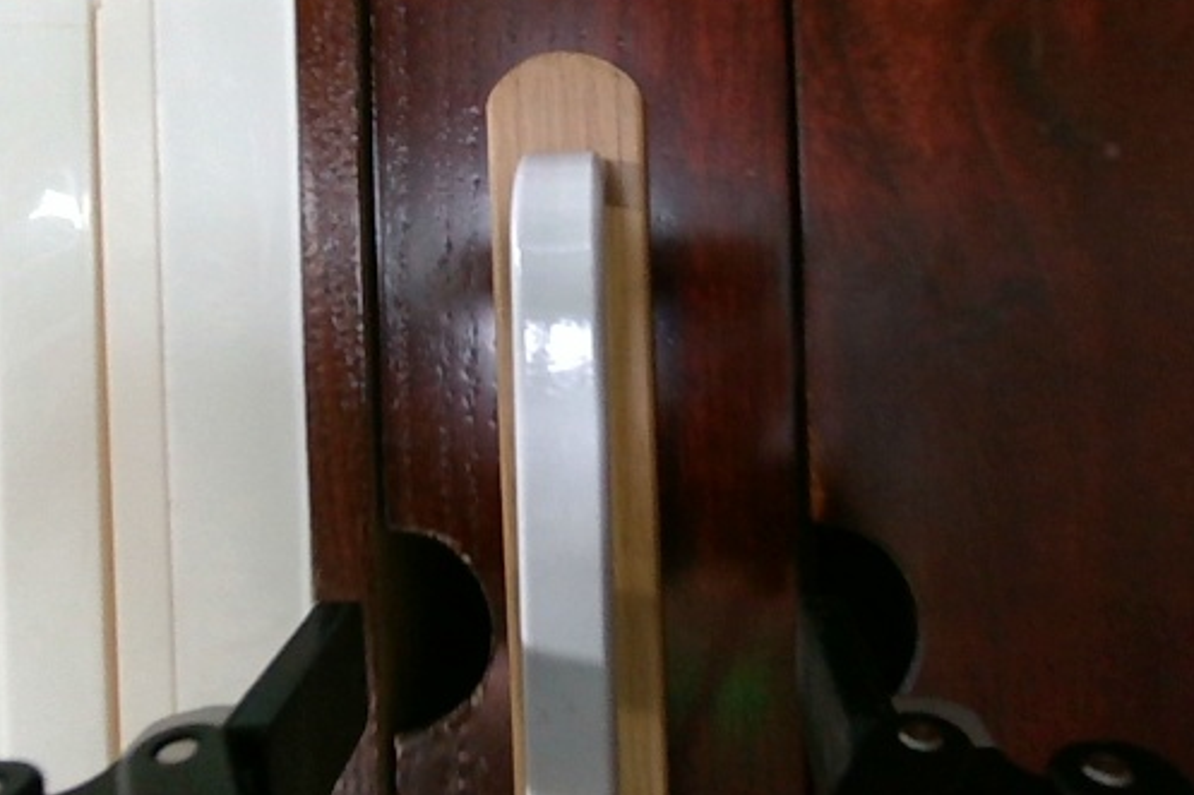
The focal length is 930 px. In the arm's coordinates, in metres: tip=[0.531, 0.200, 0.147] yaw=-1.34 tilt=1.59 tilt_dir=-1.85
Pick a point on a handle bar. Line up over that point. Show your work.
Handle bar: pixel (565, 512)
Where the gripper would land: (570, 582)
Offset right in the image ≈ -0.021 m
Offset up in the image ≈ -0.010 m, after correcting for the viewing angle (in raw pixels, the point is above the landing spot)
Image right, in the arm's axes = (cos(yaw), sin(yaw)) = (cos(-1.34), sin(-1.34)) = (0.229, -0.973)
Image up, in the arm's axes = (-sin(yaw), cos(yaw)) = (0.973, 0.229)
Move = offset right · image right + offset up · image up = -0.021 · (0.229, -0.973) + (-0.010) · (0.973, 0.229) = (-0.015, 0.018) m
New position = tip + move = (0.531, 0.200) + (-0.015, 0.018) = (0.516, 0.218) m
Length of the move = √((-0.015)² + 0.018²) = 0.023 m
Lined up before moving (within 0.02 m)? 0.023 ≥ 0.02, so no
